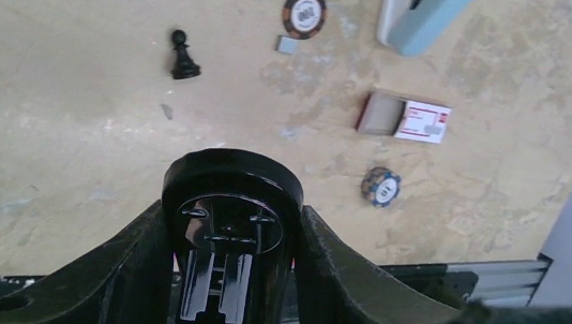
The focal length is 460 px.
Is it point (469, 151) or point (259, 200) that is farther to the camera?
point (469, 151)

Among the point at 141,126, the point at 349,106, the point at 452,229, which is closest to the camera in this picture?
the point at 141,126

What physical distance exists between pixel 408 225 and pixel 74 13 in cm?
42.3

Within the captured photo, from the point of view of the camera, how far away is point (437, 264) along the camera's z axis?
24.40 inches

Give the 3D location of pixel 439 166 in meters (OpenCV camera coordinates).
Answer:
(0.173, 0.005, 0.533)

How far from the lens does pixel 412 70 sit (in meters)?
0.445

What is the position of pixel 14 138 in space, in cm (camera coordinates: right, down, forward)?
(-17.6, -1.5, 28.6)

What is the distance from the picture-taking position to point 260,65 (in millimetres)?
357

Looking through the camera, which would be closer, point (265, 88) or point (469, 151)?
point (265, 88)

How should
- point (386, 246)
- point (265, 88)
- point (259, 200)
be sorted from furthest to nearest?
point (386, 246), point (265, 88), point (259, 200)

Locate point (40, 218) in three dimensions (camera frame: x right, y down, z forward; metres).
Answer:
(-0.174, 0.040, 0.317)

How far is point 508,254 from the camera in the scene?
0.714 metres

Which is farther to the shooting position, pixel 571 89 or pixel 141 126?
pixel 571 89

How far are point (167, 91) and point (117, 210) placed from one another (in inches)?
3.93

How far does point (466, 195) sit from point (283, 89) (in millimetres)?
324

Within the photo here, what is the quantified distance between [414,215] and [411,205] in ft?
0.053

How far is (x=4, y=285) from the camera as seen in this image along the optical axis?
321 millimetres

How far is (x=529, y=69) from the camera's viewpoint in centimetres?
54.5

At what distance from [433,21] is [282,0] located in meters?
0.118

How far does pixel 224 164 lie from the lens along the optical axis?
11.1cm

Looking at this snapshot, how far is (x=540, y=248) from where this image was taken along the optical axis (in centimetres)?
76.3

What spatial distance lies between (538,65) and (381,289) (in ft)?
1.854

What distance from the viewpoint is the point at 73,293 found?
69 mm
